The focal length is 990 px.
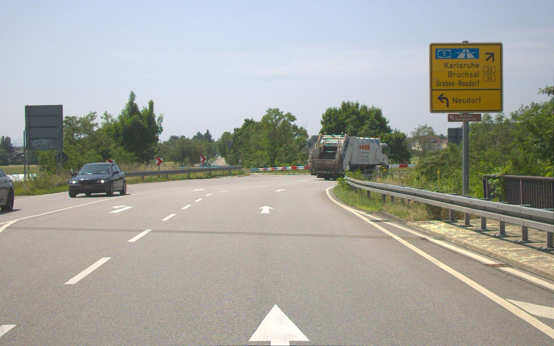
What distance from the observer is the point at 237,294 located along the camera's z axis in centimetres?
1072

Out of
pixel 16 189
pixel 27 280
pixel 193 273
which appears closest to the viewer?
pixel 27 280

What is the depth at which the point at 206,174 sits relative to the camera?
7324 centimetres

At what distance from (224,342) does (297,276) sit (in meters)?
4.55

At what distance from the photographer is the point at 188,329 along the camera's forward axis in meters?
8.62

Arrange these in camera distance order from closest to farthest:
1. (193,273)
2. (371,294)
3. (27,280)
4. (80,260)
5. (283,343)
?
(283,343), (371,294), (27,280), (193,273), (80,260)

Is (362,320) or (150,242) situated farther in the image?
(150,242)

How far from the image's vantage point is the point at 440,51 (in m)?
24.3

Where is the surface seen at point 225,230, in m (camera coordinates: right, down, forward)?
(-1.02, 1.25, 20.46)

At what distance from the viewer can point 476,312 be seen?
32.2ft

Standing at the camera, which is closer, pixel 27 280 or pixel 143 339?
pixel 143 339

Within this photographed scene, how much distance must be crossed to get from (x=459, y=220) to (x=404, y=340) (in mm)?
13793

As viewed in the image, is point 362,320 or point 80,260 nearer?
point 362,320

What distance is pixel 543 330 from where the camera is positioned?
28.4 feet

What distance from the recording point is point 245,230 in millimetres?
20275

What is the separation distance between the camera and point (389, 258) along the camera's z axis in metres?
14.8

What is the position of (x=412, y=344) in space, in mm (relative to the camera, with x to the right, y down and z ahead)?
(1110, 1410, 8014)

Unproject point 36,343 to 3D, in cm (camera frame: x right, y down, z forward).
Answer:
(-192, 139, 794)

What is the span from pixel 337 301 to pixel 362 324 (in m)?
1.42

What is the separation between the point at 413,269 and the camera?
44.1 feet

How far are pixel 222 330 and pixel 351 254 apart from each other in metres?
7.03

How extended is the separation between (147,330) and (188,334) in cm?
38

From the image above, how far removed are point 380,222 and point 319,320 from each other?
14.4 metres
